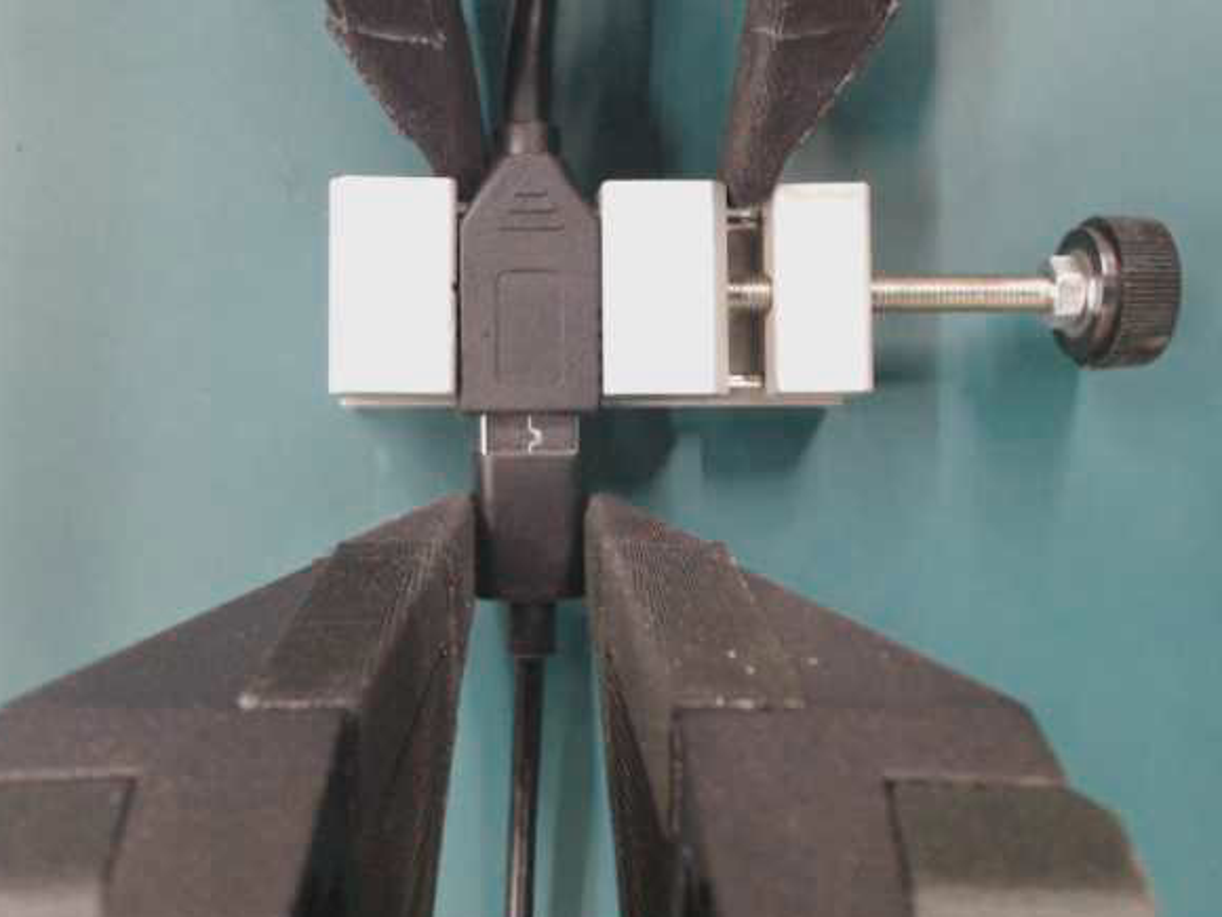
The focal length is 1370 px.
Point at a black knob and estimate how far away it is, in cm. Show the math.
Location: (1130, 254)
Edges: (1119, 218), (1119, 365)
Size in the image = 365 − 218 = 147 px
True size ≈ 1.7 cm
Distance = focal length × true size / size in the image = 1370 × 1.7 / 147 = 15.8 cm
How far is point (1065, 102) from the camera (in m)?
0.174
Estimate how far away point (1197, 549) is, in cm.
17.4
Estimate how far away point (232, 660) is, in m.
0.093
